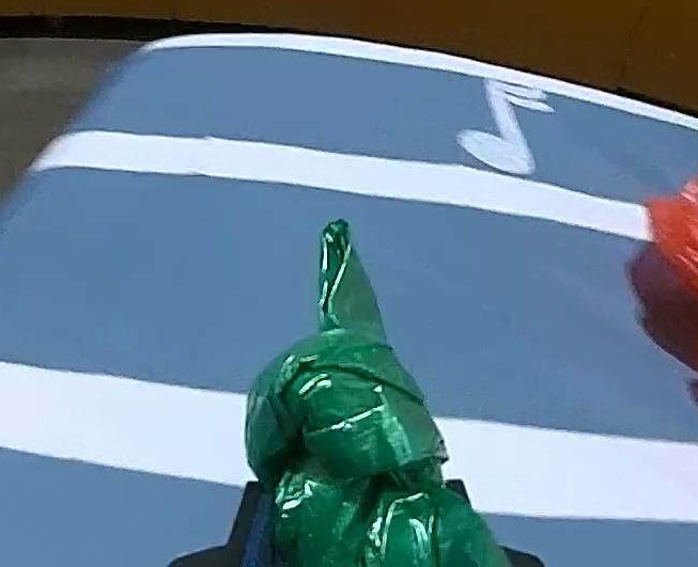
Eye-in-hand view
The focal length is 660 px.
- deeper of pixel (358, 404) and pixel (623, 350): pixel (623, 350)
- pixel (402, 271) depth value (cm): 21
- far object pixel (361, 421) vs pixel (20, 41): pixel (20, 41)
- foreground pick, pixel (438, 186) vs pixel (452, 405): pixel (452, 405)
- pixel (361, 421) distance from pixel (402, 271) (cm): 12
